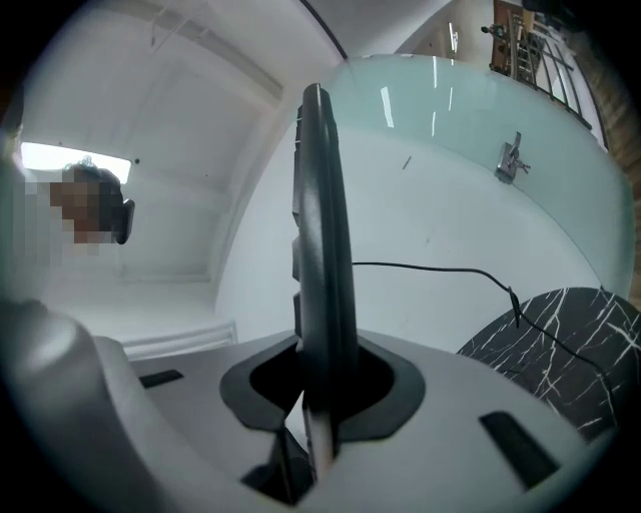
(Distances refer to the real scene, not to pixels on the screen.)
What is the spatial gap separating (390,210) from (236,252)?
1.39 m

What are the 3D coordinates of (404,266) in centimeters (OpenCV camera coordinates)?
(35.3, 4.8, 62.4)

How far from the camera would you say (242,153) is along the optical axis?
1.65m

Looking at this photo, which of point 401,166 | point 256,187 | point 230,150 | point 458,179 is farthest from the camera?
point 230,150

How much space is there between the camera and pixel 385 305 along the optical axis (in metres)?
0.66

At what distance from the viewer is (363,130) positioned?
718 mm

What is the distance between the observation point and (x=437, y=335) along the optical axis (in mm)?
527

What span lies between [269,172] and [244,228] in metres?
0.55

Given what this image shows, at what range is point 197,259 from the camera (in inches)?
76.80

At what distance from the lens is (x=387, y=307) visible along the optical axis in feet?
2.15

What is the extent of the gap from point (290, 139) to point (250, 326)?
1644 mm

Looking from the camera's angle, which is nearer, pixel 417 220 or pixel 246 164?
pixel 417 220

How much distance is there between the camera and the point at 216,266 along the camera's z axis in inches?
75.57

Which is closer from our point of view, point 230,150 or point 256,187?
point 256,187

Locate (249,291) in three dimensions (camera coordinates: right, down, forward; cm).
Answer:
(-65.5, 31.6, 123.8)

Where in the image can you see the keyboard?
(318, 250)

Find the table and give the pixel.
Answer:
[561, 341]

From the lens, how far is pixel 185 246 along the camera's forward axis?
173.1 centimetres

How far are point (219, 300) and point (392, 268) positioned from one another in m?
1.96
